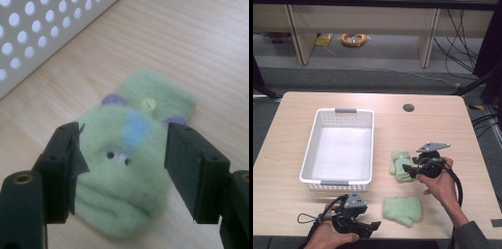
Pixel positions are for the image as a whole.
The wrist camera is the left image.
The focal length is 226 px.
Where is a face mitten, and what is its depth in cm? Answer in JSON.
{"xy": [130, 166], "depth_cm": 13.4}
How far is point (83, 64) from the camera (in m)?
0.207
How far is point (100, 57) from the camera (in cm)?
21.0
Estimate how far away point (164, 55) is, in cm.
20.6
